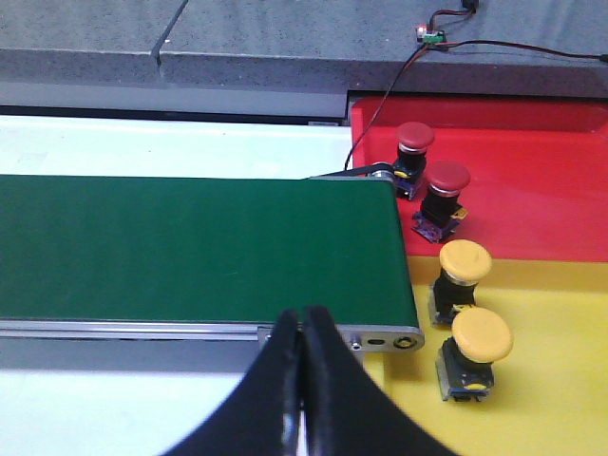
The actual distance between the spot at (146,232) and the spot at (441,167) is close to 25.9 centimeters.
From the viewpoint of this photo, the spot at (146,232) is 37.6 centimeters away.
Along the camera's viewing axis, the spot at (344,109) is 59.2 centimeters out.
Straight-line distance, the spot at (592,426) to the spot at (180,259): 32.4 centimeters.
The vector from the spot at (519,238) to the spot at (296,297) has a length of 25.2 centimeters.
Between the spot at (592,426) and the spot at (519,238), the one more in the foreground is the spot at (592,426).
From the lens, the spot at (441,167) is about 41.9 centimeters away.
